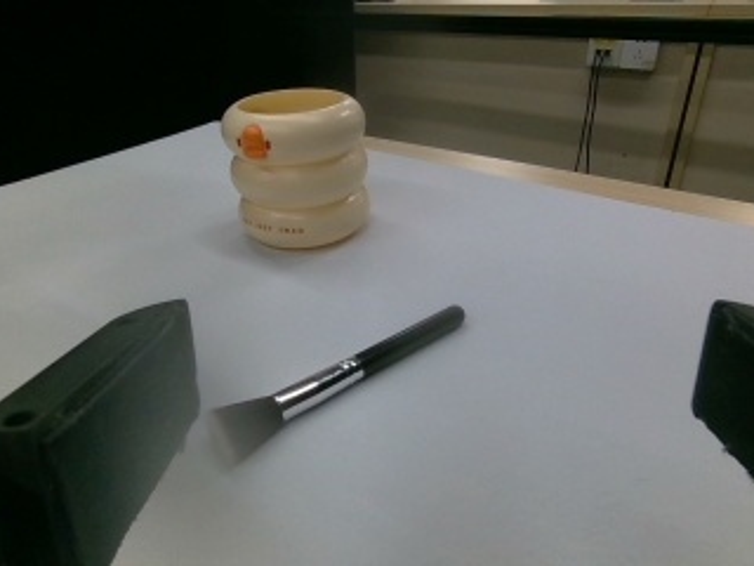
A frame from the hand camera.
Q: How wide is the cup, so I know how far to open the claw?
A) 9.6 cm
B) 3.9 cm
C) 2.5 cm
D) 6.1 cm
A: A
